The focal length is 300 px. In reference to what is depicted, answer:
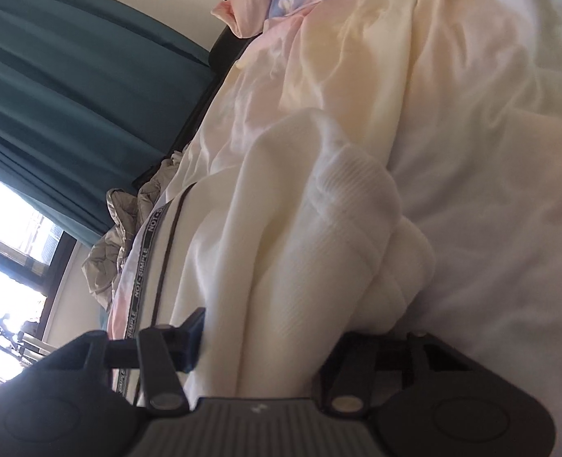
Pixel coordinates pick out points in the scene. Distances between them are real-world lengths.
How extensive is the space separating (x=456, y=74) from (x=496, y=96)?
0.034 meters

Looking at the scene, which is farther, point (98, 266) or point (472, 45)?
point (98, 266)

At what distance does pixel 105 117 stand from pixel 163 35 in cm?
59.0

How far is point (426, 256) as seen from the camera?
0.290ft

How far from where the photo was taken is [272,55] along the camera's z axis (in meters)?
0.422

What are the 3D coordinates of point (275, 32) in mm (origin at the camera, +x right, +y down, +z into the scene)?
(-3, -317, 422)

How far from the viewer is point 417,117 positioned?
0.153 m

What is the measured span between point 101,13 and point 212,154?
1634 mm

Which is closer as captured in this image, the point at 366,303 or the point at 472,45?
the point at 366,303

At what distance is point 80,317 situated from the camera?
1.273 m

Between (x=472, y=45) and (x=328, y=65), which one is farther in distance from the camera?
(x=328, y=65)

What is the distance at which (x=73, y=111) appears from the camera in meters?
1.162

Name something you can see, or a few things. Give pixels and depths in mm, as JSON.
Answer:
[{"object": "bed", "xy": [489, 223], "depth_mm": 100}]

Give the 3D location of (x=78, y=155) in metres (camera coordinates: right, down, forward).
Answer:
(-0.967, -0.368, 1.210)

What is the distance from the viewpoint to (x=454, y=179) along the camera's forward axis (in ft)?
0.403

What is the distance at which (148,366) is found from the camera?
0.217 feet

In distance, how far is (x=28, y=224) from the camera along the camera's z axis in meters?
1.256

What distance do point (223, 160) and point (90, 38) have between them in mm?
1572
